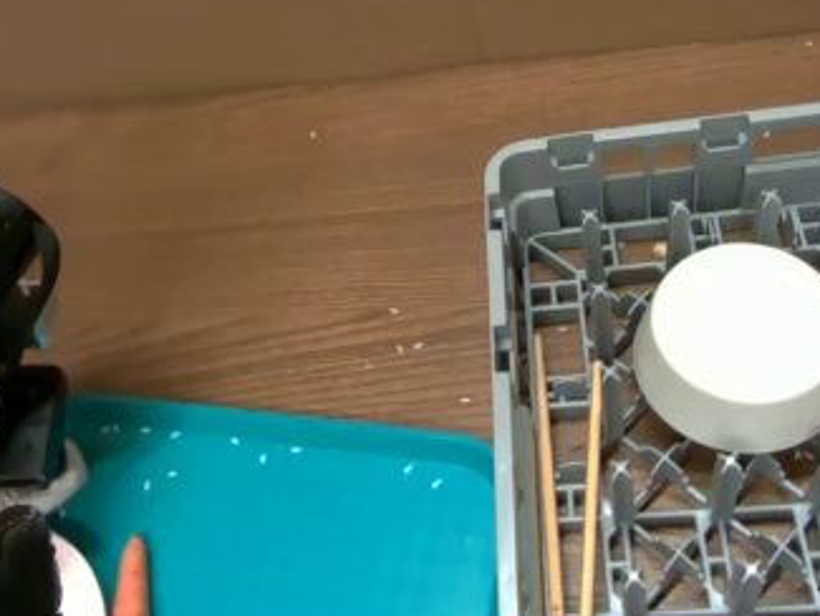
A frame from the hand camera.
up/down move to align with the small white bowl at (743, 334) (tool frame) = Down: 14 centimetres
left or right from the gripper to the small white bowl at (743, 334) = Right
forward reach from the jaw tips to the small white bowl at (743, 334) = 30 centimetres
